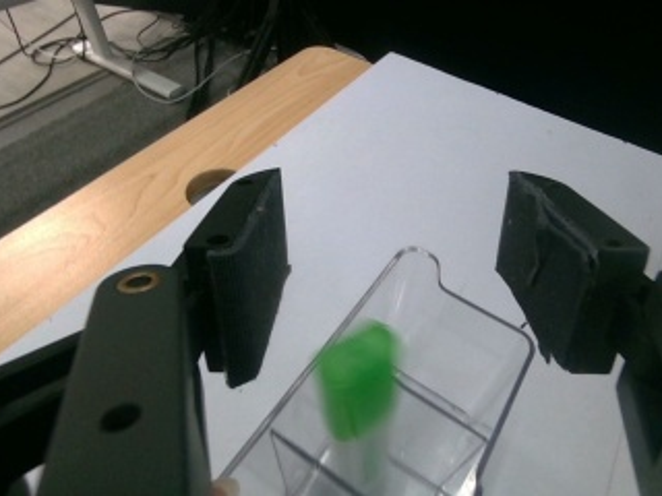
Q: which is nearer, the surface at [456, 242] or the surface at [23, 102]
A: the surface at [456, 242]
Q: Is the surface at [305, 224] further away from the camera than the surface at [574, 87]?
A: nope
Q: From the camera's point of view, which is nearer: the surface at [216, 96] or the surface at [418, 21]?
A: the surface at [418, 21]
